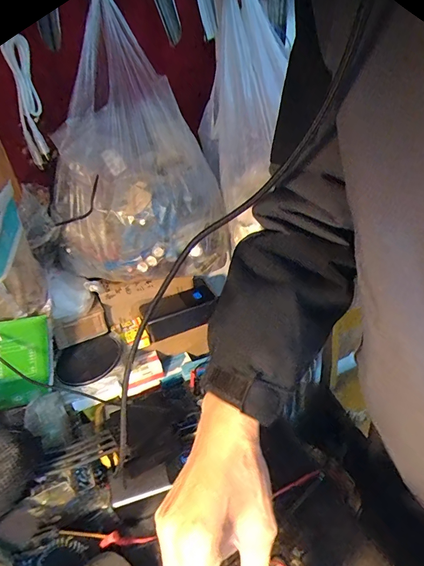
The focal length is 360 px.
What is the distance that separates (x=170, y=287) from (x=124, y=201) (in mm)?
220

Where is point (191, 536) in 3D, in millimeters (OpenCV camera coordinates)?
(-14, 168, 238)

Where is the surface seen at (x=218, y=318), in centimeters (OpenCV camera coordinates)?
(0.6, 3.5, 35.2)

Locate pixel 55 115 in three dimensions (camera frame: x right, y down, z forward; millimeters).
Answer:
(-209, -223, 484)

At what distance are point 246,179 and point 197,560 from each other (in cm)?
41.6

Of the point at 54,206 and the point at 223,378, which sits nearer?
the point at 223,378

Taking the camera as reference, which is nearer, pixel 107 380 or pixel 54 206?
pixel 54 206

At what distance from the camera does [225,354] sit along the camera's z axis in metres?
0.33

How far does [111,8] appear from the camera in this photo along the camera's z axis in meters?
0.43

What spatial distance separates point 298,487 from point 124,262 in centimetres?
36.5

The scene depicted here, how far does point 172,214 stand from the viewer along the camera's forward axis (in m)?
0.45

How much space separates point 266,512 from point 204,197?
347mm

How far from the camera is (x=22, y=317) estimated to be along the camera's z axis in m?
0.43

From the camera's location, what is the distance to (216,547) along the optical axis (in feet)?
0.78

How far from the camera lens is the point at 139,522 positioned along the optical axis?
462 mm

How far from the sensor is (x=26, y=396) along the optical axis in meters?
0.48

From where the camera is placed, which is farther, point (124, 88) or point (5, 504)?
point (124, 88)

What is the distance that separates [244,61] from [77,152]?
243 millimetres

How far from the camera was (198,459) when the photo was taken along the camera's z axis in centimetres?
28.1

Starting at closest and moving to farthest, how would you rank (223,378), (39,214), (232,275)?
(223,378)
(232,275)
(39,214)

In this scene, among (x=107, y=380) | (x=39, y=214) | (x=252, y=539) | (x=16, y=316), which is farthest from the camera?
(x=107, y=380)

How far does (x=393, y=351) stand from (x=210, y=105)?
42.8 centimetres

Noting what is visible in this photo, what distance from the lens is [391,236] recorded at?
0.24 meters
